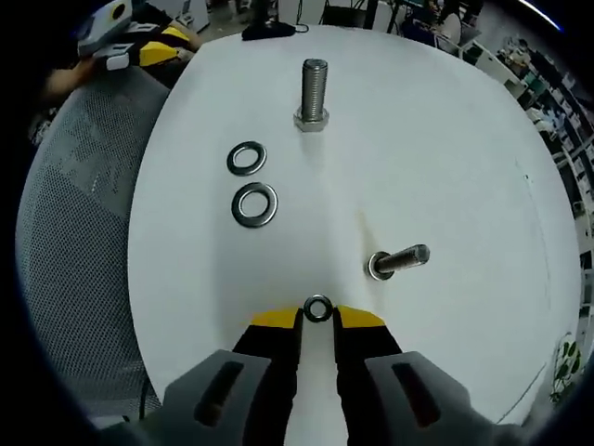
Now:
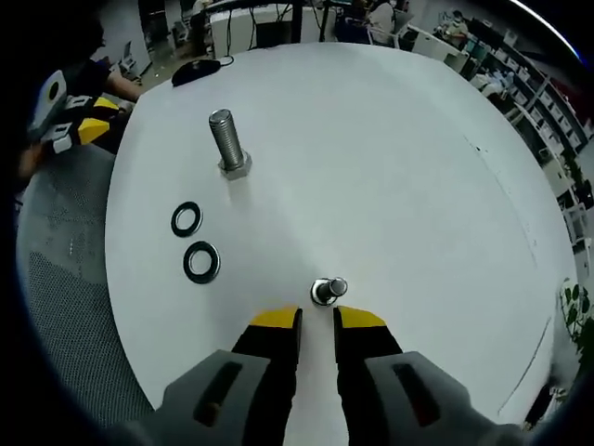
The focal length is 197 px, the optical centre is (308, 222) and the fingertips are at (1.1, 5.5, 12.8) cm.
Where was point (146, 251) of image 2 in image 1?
[189, 183]
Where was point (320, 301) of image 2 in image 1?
[375, 275]
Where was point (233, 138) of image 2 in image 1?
[320, 90]
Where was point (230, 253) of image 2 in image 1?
[291, 201]
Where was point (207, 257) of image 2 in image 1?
[262, 200]
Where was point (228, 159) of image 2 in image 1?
[308, 109]
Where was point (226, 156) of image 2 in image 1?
[307, 106]
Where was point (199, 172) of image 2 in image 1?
[268, 117]
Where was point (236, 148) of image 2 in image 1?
[320, 100]
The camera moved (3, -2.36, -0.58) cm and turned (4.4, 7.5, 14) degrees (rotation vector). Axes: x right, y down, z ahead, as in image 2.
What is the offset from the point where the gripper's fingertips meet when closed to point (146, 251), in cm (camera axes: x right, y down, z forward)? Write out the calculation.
Match in image 1: (189, 183)
Lens distortion: too large to triangulate
Estimated depth: about 14.3 cm
Right of the camera: about -16.1 cm
Down from the camera: about 2.9 cm
Offset = (right, down, depth) - fingertips = (-16.1, 2.9, 14.3) - (1.1, 5.5, 12.8) = (-17.2, -2.6, 1.5) cm
Would closing now pinch that exact spot? no
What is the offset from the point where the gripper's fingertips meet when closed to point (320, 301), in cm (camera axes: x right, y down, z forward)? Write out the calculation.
Match in image 1: (375, 275)
Lens distortion: too large to triangulate
Estimated depth: about 13.4 cm
Right of the camera: about 0.9 cm
Down from the camera: about 5.8 cm
Offset = (right, down, depth) - fingertips = (0.9, 5.8, 13.4) - (1.1, 5.5, 12.8) = (-0.2, 0.3, 0.6) cm
Would closing now pinch that exact spot? maybe
